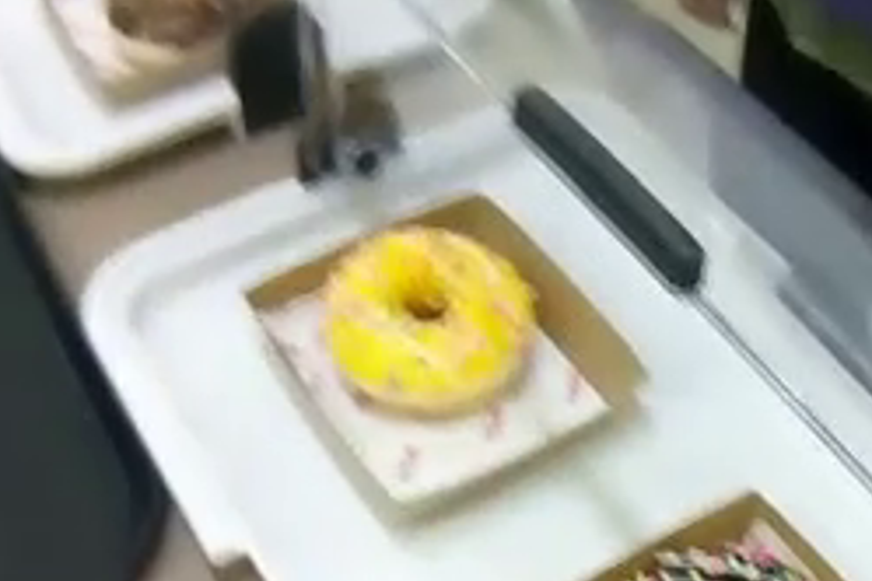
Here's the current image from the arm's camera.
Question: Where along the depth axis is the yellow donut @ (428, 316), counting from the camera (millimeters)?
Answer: 581

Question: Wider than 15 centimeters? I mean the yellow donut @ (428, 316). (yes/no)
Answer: no

